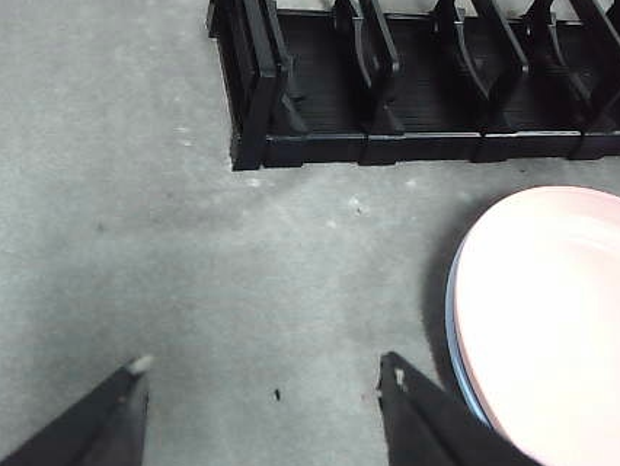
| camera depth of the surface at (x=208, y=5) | 44 centimetres |
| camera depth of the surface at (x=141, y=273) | 33 centimetres |
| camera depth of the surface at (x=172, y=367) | 31 centimetres |
